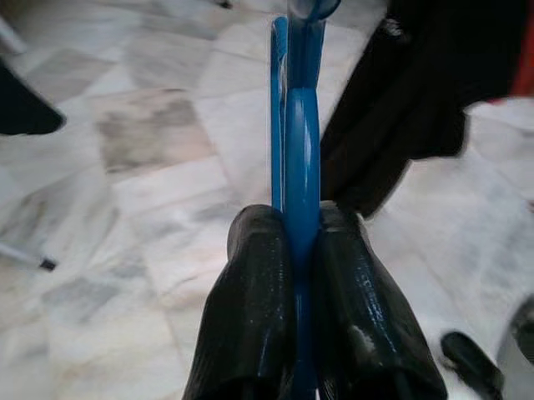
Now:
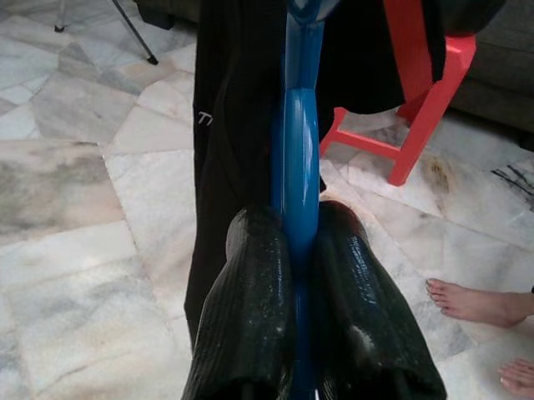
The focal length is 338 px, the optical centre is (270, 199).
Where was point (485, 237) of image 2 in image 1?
out of view
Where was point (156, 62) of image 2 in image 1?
[230, 6]
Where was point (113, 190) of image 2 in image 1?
[204, 129]
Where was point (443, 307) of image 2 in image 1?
out of view
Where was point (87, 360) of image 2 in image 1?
[197, 272]
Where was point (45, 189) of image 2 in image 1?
[146, 133]
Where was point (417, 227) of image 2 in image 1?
[517, 147]
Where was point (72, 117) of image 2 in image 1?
[160, 68]
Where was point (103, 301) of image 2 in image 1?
[205, 224]
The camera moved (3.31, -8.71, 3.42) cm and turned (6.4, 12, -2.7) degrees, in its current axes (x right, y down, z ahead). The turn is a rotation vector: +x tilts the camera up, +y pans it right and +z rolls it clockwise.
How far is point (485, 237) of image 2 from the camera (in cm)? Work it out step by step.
In image 1: out of view, so can't triangulate
Depth ~ 103.9 cm
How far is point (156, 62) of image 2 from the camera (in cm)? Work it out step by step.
In image 1: (230, 6)
Lens distortion: small
With the camera's turn undone = (230, 6) rotated by (-6.4, -12, 2.7) degrees = (168, 43)
Shift in y = 43 - 62 = -19 px
Pixels from centre = 43 - 199 = -156 px
Depth = (focal length * move down - pixels from centre * move ahead) / shift = (338 * (-8.71) - (-156) * 3.42) / (-19) = (-2943.98 - (-533.52)) / (-19) = -2410.46 / (-19) = 126.9 cm
